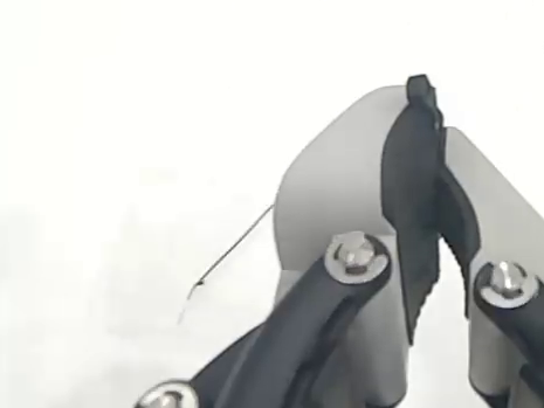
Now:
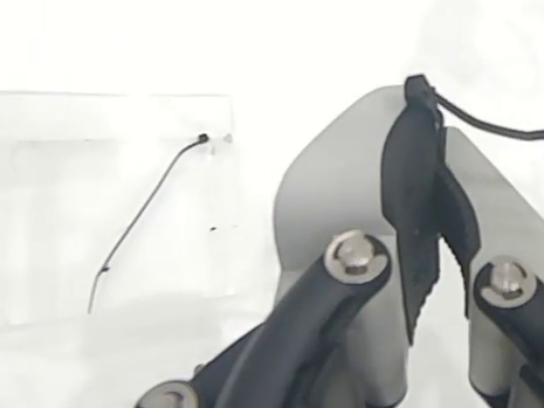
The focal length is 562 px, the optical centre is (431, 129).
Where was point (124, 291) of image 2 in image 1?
[209, 310]
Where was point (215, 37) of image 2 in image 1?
[314, 122]
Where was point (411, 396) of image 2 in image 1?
out of view
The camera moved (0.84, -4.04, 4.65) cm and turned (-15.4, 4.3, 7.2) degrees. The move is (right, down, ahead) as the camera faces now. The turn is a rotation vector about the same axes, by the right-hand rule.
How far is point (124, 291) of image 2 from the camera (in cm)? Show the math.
Same point in image 1: (209, 310)
Lens distortion: too large to triangulate
Depth ≈ 23.8 cm
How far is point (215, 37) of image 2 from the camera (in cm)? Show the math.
Same point in image 1: (314, 122)
Lens distortion: small
With the camera's turn undone = (314, 122) rotated by (15.4, -4.3, -7.2) degrees = (254, -16)
Shift in y = -16 − 37 = -53 px
Pixels from centre = -16 − 129 = -145 px
Depth = (focal length × move down − pixels from centre × move ahead) ÷ shift = (562 × (-4.04) − (-145) × 4.65) ÷ (-53) = (-2270.48 − (-674.25)) ÷ (-53) = -1596.23 ÷ (-53) = 30.1 cm
